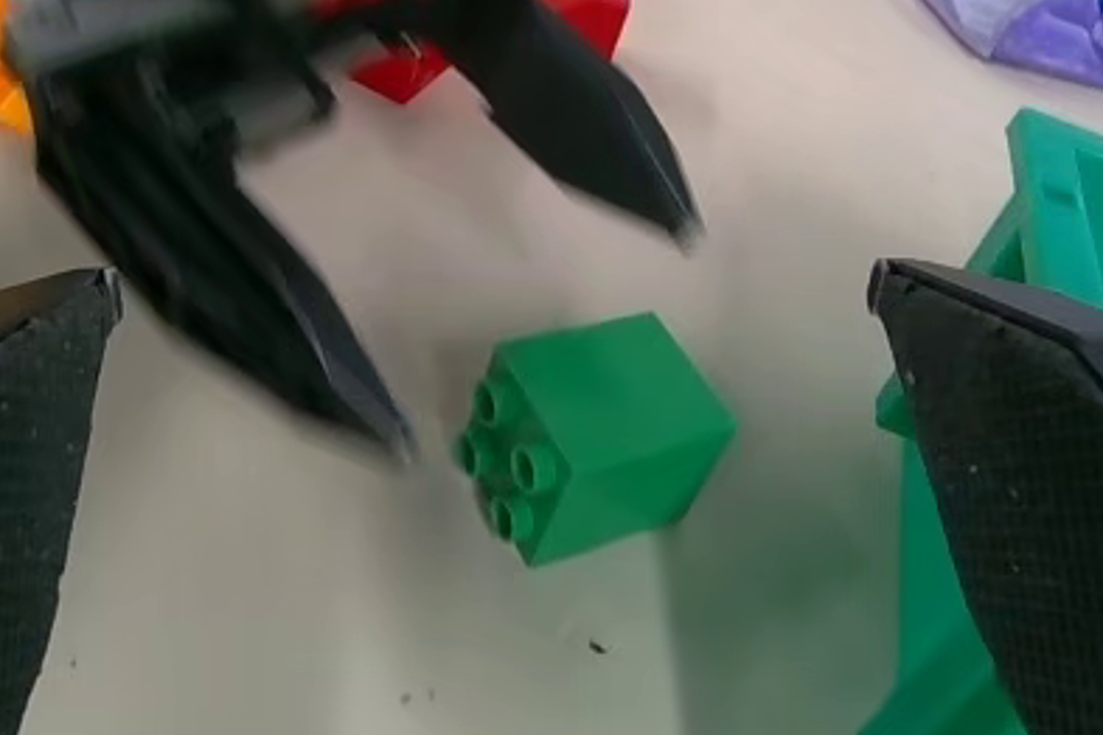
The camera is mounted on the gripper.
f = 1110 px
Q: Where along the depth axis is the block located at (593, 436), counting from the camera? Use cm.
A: 20.6 cm from the camera.
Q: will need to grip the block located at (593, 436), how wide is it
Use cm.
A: Around 5.2 cm across.
